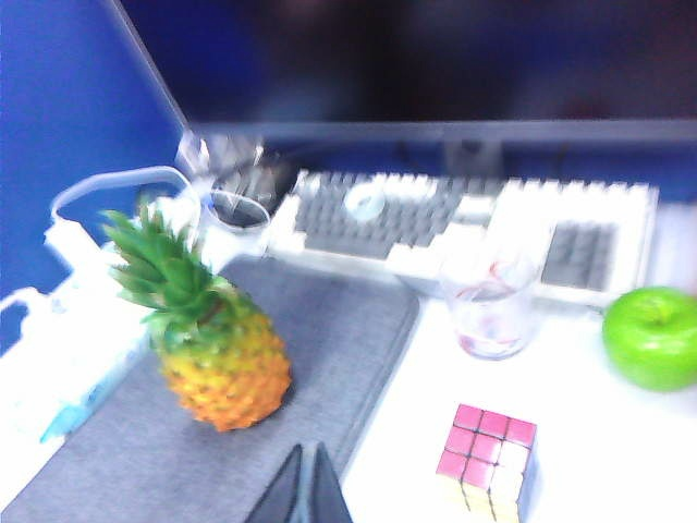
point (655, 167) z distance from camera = 51.8 cm.
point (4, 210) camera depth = 65.3 cm.
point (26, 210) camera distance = 67.6 cm.
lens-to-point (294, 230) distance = 64.3 cm.
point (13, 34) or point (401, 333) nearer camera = Point (401, 333).
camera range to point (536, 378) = 43.9 cm.
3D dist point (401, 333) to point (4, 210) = 54.8 cm.
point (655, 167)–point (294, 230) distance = 41.4 cm.
